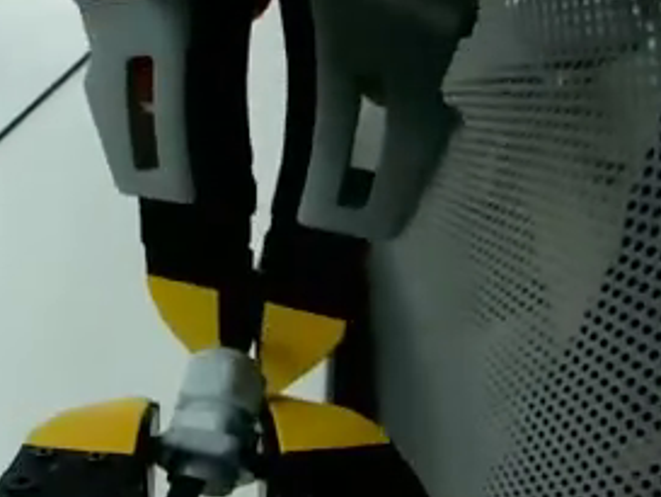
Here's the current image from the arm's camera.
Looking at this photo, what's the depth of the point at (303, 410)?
10.4 cm.
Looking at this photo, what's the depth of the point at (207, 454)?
9.3 cm.
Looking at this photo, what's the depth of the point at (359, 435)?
9.4 cm.
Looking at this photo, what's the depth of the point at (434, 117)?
8.6 cm.
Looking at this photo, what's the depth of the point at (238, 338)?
12.9 cm.
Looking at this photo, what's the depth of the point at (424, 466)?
21.4 cm.
